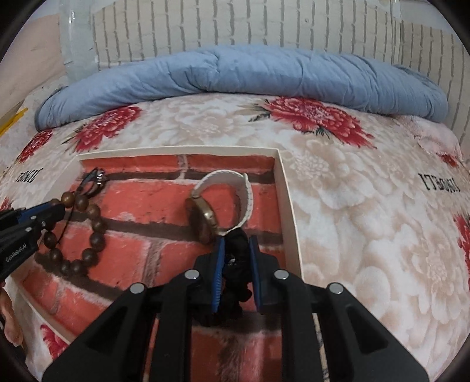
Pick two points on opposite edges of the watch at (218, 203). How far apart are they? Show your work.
Actual span ≈ 6.9 cm
Edges: (188, 218), (251, 187)
Span in the image = √((251 − 188)² + (218 − 187)²) = 70 px
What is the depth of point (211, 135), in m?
0.292
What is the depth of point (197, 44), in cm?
66.1
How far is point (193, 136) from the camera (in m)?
0.291
